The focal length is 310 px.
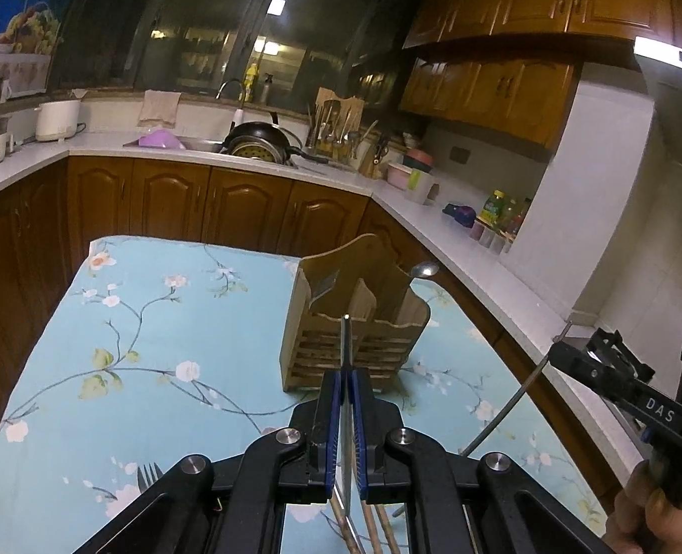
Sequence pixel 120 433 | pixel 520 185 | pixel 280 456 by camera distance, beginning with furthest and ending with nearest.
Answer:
1. pixel 520 185
2. pixel 120 433
3. pixel 280 456

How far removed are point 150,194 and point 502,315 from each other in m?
1.336

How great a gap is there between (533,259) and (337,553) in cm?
100.6

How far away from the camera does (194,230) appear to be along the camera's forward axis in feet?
4.086

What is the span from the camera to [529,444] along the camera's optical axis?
0.359m

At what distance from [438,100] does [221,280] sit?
58.62 inches

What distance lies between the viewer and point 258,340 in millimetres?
407

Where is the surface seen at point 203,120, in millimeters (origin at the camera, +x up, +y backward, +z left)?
(890, -1450, 764)

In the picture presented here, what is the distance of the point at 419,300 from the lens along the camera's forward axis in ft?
1.166

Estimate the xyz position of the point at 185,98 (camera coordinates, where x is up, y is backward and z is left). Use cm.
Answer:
(101.1, -135.1, 85.8)

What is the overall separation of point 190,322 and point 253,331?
9.1cm

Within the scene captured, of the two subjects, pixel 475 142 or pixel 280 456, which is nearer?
pixel 280 456

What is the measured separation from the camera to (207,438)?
10.04 inches

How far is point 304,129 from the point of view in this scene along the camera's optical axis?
1.574 meters

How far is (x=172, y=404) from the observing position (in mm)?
272

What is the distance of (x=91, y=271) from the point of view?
391 millimetres

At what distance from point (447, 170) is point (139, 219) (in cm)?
167.4

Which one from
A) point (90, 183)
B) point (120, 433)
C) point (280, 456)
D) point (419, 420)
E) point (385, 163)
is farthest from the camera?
point (385, 163)

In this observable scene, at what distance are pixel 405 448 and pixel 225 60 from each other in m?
2.034

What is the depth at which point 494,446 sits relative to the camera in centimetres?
34.5

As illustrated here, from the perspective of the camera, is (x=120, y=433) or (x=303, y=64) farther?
(x=303, y=64)

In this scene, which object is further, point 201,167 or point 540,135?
point 201,167

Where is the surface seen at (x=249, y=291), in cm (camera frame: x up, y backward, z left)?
(-2.2, -49.8, 15.2)
